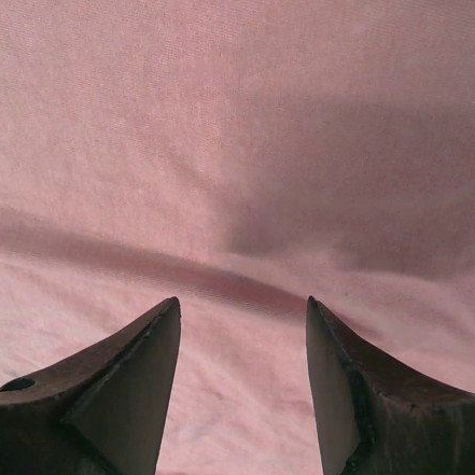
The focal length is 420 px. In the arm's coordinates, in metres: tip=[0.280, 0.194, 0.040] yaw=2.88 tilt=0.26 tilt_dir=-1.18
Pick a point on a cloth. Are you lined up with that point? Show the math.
Cloth: at (380, 158)
Spot straight below the gripper: (255, 259)
Offset right in the picture ≈ 0.041 m
Offset up in the picture ≈ 0.046 m
Picture right, in the arm's axes = (cos(yaw), sin(yaw)) = (cos(2.88), sin(2.88)) = (-0.966, 0.259)
Picture up, in the arm's axes = (-sin(yaw), cos(yaw)) = (-0.259, -0.966)
Move = offset right * picture right + offset up * picture up = 0.041 * (-0.966, 0.259) + 0.046 * (-0.259, -0.966) = (-0.052, -0.034) m
Goal = tip + move = (0.280, 0.194) + (-0.052, -0.034) = (0.228, 0.160) m
Length of the move = sqrt((-0.052)^2 + (-0.034)^2) = 0.062 m
Lined up (within 0.02 m)? 0.062 >= 0.02, so no
